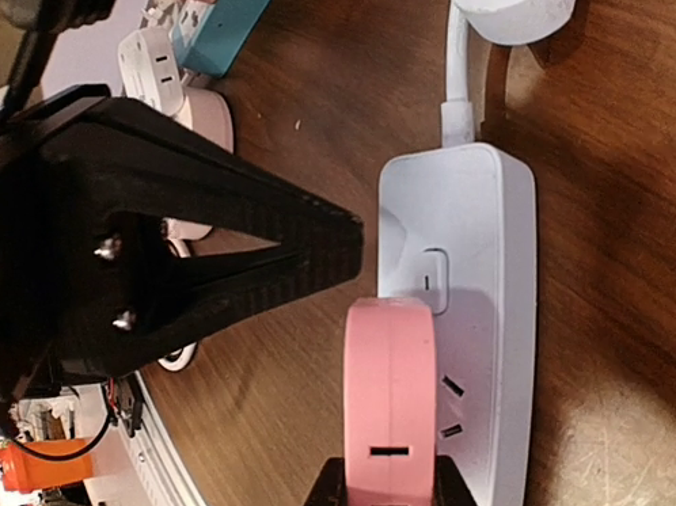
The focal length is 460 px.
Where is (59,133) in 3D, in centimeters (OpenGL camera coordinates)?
(-6.5, 2.7, -9.1)

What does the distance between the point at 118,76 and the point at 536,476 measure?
56.7cm

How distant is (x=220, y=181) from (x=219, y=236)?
0.602 feet

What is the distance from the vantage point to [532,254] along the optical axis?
0.12 metres

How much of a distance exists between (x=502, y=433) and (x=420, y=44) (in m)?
0.14

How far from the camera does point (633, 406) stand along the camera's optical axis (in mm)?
108

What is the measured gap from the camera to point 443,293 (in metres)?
0.12

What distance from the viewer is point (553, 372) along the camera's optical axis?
12.7 centimetres

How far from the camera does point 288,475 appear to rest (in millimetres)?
231

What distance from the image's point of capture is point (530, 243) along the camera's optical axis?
119 millimetres

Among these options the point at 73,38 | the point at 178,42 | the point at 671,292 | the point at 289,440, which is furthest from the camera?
the point at 73,38

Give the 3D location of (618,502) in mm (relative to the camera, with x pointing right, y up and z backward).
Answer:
(83, -78, -108)

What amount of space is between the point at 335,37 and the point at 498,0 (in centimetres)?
11.7

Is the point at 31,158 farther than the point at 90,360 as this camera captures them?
No

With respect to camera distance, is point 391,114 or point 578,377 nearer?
point 578,377

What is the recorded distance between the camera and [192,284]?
0.13 m

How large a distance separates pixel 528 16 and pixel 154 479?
472mm

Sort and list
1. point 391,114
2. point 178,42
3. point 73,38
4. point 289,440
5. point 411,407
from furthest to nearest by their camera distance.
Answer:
1. point 73,38
2. point 178,42
3. point 289,440
4. point 391,114
5. point 411,407

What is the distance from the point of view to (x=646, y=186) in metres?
0.11

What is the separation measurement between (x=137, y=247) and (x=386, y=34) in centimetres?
13.2

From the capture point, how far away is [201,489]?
0.32m

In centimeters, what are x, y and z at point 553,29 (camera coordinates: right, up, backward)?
(5.5, 5.8, -10.0)

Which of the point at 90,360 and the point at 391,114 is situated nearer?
the point at 90,360
